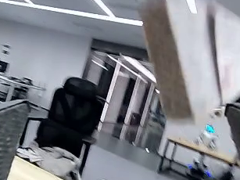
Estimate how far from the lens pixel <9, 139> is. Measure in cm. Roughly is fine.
It's roughly 8 cm from the lens.

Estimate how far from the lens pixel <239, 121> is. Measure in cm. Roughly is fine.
It's roughly 9 cm from the lens.

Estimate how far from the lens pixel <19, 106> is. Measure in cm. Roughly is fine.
It's roughly 9 cm from the lens.

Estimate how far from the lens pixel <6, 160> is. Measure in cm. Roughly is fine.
It's roughly 8 cm from the lens.

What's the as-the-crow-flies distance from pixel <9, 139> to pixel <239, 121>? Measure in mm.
Looks like 83 mm.

